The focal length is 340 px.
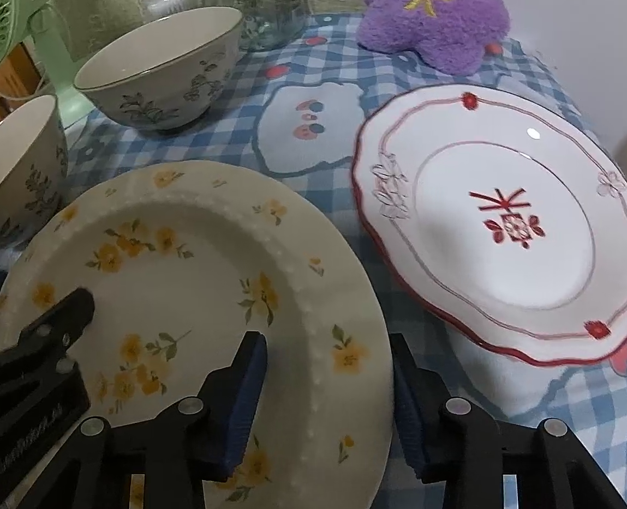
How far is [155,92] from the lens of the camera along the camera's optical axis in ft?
0.534

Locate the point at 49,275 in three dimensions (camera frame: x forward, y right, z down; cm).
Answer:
(13.7, -13.9, 1.1)

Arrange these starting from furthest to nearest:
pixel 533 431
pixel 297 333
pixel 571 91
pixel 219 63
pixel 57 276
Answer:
pixel 571 91 → pixel 219 63 → pixel 57 276 → pixel 297 333 → pixel 533 431

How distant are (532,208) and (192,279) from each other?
0.605ft

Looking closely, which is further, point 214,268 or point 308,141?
point 308,141

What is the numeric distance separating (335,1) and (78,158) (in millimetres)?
315

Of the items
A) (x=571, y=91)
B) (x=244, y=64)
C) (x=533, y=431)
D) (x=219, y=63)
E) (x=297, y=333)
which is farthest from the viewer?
(x=571, y=91)

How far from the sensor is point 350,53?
267 mm

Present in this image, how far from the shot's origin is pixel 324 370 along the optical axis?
10.0 centimetres

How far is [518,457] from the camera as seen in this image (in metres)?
0.059

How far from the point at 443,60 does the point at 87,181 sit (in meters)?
0.305

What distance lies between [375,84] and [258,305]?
19.2cm

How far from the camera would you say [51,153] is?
0.152 m

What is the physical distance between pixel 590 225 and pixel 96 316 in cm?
27.6

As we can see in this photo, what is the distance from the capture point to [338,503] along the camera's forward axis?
0.077 m

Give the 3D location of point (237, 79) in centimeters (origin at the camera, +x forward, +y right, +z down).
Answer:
(25.6, -6.6, -15.0)

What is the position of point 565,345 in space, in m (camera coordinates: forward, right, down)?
(0.098, 0.095, 0.034)

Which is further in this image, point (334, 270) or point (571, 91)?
point (571, 91)

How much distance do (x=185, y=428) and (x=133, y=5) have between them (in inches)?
18.59

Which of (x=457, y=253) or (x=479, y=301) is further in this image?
(x=457, y=253)

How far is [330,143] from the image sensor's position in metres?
0.200

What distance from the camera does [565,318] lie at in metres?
0.115

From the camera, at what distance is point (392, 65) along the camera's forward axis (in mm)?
243
